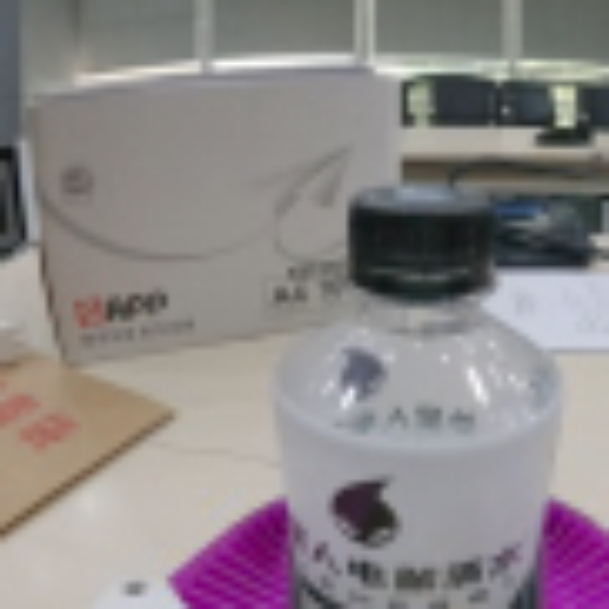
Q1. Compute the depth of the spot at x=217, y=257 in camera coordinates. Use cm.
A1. about 48.1cm

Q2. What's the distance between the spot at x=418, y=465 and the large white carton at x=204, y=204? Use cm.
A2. about 40.0cm

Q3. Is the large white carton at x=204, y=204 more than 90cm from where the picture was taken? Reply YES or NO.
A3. NO

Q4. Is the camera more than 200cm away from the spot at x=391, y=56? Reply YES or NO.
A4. YES

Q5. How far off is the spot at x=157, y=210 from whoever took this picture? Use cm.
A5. about 45.4cm

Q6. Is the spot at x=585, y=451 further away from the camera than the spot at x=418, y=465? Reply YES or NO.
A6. YES

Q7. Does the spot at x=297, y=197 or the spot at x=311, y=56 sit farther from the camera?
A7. the spot at x=311, y=56

